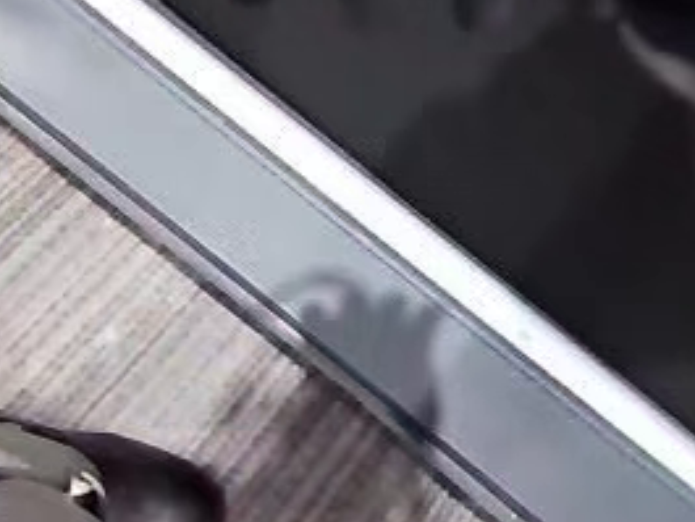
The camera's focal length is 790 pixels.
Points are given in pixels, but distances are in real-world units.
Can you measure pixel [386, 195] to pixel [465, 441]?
approximately 14.0cm
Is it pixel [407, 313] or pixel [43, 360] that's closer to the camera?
pixel [407, 313]
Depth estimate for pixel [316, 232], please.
approximately 44.3cm
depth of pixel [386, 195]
approximately 44.6cm
